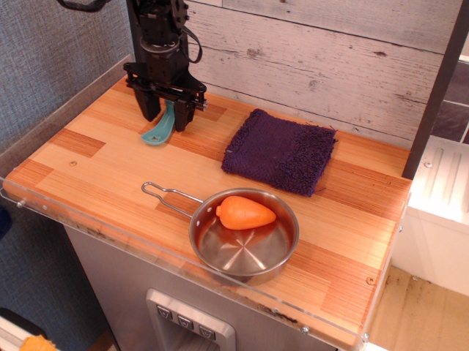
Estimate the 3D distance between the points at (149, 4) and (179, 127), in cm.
14.3
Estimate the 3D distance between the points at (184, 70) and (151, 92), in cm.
4.7
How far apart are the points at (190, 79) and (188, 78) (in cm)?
0.3
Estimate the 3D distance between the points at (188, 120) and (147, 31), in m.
0.125
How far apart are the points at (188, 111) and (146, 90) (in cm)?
5.6
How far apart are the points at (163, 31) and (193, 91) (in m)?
0.079
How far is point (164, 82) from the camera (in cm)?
49.0
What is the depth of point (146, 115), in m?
0.539
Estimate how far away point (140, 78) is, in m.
0.513
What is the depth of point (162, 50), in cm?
45.3
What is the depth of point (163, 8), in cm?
44.3
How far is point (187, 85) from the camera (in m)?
0.488
